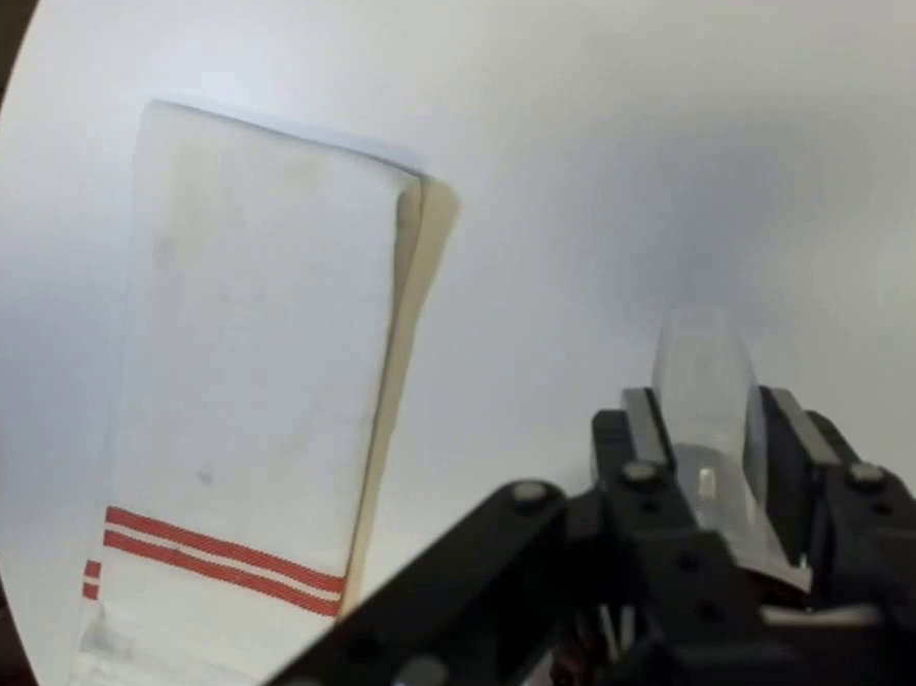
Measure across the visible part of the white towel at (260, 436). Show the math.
True size ≈ 13.9 cm
Edge pixels: (118, 408), (365, 457)
Size in pixels = √((365 - 118)² + (457 - 408)²) = 252 px
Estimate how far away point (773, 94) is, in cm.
33.4
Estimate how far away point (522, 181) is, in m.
0.36
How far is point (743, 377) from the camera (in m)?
0.18
